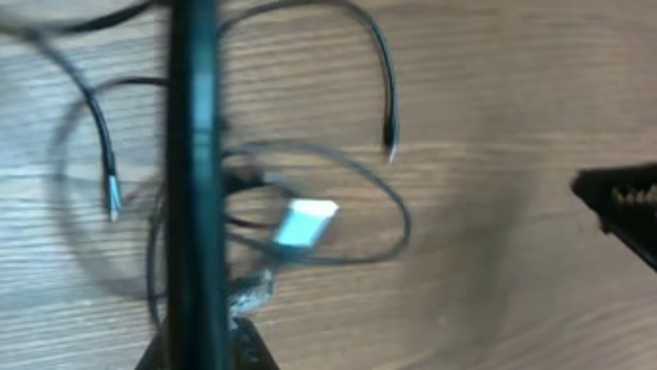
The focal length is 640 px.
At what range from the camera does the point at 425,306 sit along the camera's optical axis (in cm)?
52.9

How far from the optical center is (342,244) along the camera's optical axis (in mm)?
486

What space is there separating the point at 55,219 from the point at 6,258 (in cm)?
3.6

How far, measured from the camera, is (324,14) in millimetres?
493

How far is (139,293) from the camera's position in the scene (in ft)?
1.29

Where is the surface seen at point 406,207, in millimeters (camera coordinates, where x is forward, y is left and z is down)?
(526, -59, 17)

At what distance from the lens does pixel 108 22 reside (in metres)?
0.39

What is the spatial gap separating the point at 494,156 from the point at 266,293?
0.838 feet

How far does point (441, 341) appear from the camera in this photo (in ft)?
1.76

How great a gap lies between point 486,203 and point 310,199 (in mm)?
180

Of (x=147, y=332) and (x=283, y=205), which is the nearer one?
(x=147, y=332)

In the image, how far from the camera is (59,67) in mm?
369

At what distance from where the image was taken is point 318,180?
1.569 ft

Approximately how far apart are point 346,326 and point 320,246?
0.06 m

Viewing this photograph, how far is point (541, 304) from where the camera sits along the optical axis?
0.61 m

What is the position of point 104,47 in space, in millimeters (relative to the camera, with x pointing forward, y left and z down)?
(387, 144, -88)

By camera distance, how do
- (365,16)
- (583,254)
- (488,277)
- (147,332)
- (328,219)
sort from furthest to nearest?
(583,254) → (488,277) → (365,16) → (328,219) → (147,332)

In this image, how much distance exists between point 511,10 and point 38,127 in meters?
0.45

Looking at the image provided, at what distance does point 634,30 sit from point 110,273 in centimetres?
62.2

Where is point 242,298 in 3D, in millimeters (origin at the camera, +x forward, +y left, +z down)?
(430, 59, 76)

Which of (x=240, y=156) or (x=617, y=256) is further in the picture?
(x=617, y=256)

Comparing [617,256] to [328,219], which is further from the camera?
[617,256]

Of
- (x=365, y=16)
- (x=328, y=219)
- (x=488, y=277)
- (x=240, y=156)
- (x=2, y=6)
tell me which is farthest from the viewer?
(x=488, y=277)
